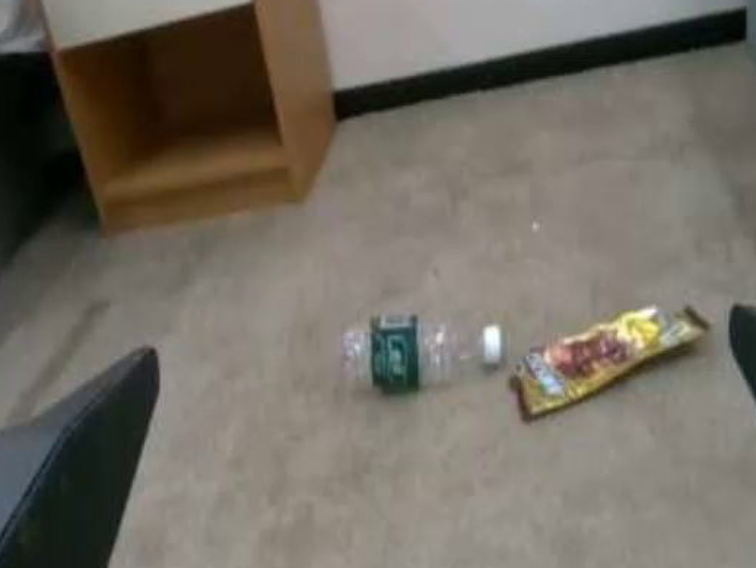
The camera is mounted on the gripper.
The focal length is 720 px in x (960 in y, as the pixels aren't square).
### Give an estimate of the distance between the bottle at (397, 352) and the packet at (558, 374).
~17.4cm

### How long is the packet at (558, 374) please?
Around 20.6cm long.

